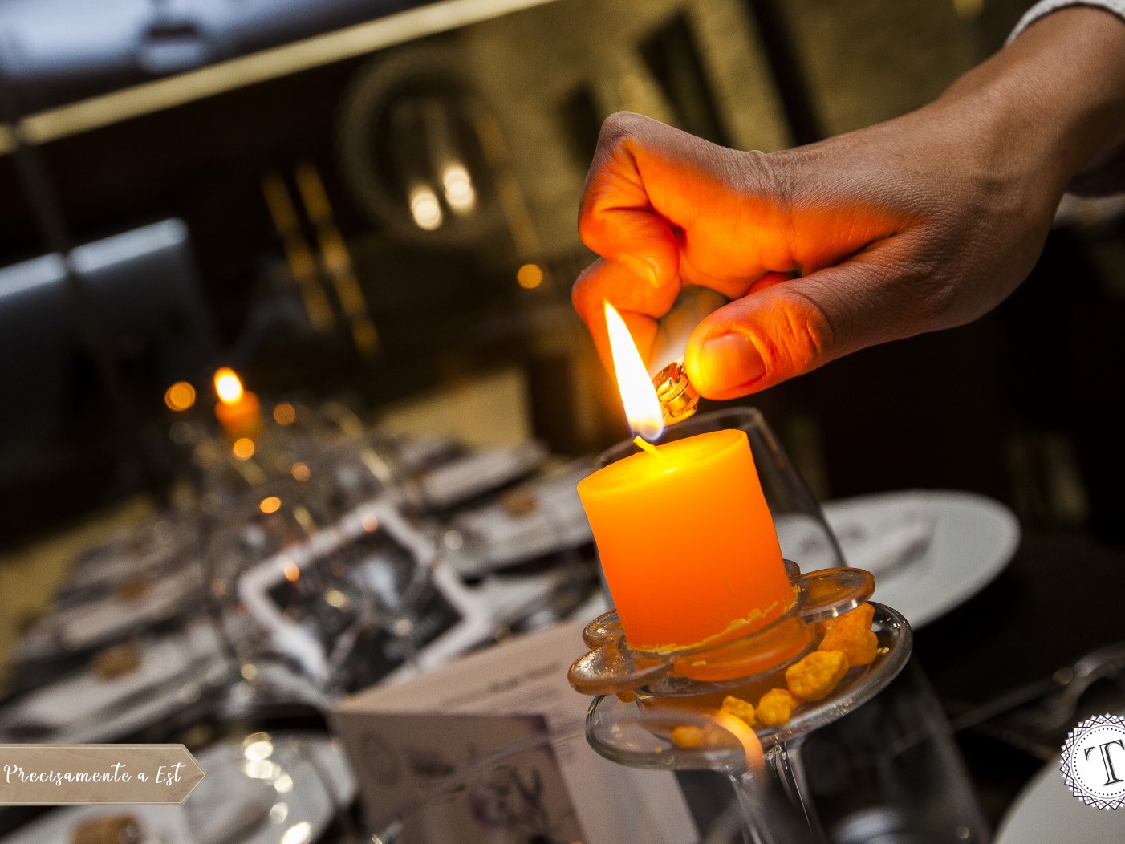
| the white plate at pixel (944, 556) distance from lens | 0.985 metres |
